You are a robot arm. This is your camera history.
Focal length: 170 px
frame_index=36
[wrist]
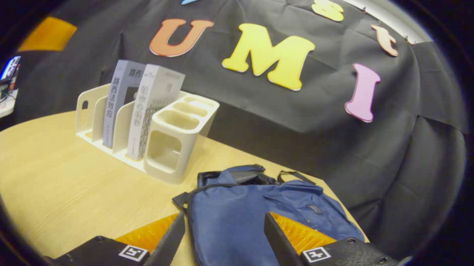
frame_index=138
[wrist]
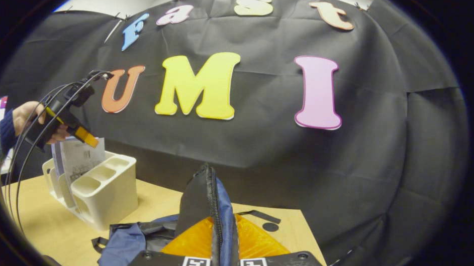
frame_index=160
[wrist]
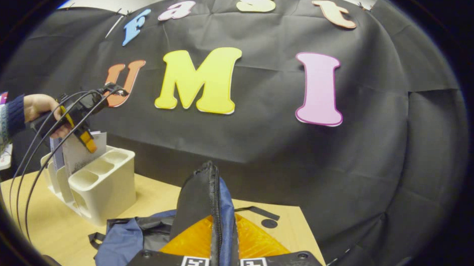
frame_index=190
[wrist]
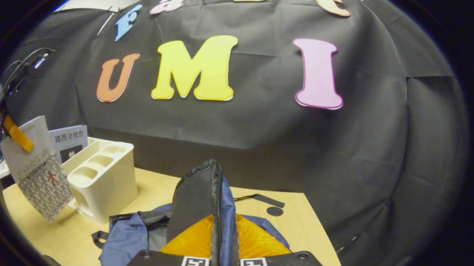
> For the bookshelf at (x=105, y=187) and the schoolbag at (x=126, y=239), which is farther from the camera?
the bookshelf
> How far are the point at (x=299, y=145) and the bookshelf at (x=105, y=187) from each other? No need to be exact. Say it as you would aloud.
fifty-nine centimetres
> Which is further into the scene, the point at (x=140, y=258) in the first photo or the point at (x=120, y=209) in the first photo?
the point at (x=120, y=209) in the first photo
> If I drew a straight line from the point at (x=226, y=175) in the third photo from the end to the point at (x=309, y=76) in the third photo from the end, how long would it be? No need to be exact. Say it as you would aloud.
fifty centimetres
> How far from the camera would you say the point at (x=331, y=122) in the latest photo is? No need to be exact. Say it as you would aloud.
fifty centimetres
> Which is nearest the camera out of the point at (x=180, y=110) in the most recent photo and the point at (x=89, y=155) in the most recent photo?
the point at (x=89, y=155) in the most recent photo
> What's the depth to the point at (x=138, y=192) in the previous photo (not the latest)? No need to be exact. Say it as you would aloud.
fifty-one centimetres
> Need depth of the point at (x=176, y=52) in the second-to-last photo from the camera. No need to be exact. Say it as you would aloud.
sixty-five centimetres
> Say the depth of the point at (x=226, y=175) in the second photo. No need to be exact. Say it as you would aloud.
fifty-eight centimetres
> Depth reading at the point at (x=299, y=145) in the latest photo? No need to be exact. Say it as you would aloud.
fifty-four centimetres
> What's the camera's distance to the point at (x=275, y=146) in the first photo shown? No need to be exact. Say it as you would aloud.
seventy-one centimetres
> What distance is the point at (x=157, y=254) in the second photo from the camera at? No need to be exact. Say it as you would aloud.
five centimetres
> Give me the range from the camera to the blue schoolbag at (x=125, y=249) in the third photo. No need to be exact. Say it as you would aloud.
nineteen centimetres
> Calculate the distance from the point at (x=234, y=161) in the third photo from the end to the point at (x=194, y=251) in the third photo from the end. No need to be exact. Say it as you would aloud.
fifty centimetres
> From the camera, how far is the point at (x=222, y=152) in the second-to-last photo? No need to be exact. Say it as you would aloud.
fifty-seven centimetres
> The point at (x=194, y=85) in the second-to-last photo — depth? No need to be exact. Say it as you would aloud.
sixty-two centimetres
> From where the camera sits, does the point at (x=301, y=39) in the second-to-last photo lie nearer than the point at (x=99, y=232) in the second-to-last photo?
no
